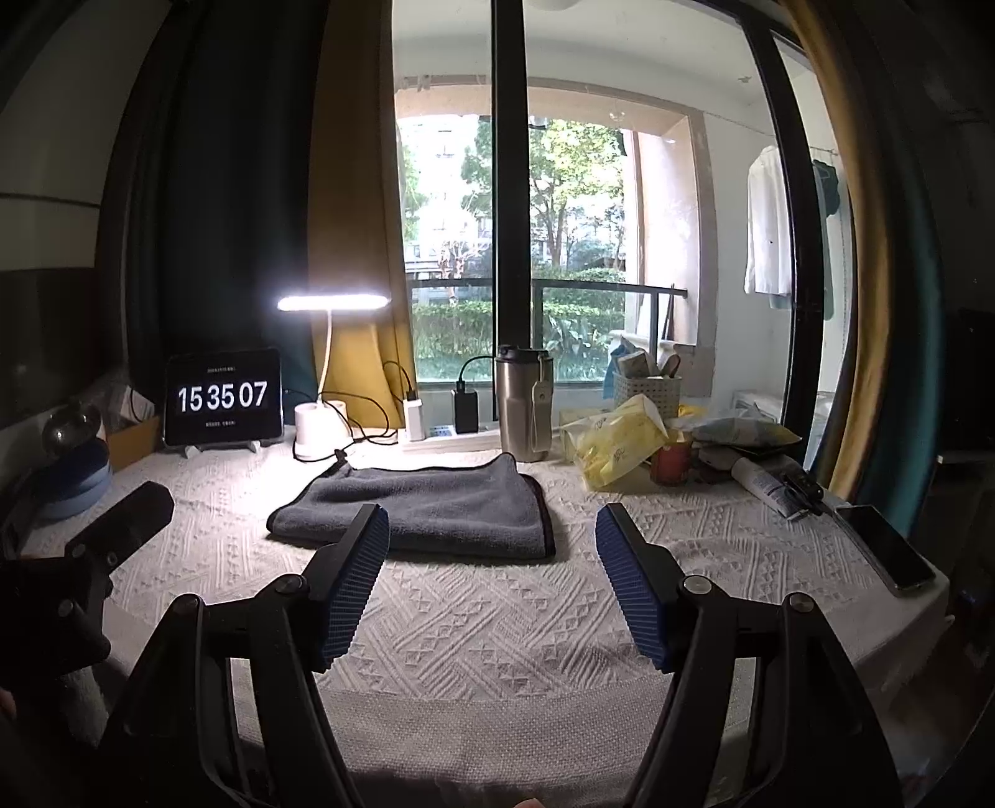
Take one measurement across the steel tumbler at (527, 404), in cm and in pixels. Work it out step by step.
Real size: about 8.0 cm
Endpoints: (497, 404), (552, 404)
Size in the image = 552 - 497 = 55 px
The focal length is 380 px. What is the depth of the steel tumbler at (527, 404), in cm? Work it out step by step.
Distance = focal length * real size / size in the image = 380 * 8.0 / 55 = 55.3 cm
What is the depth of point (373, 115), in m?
0.48
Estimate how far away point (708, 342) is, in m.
2.11
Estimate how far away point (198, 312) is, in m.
0.58
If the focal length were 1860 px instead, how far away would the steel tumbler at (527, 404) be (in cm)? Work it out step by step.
Distance = focal length * real size / size in the image = 1860 * 8.0 / 55 = 270.5 cm
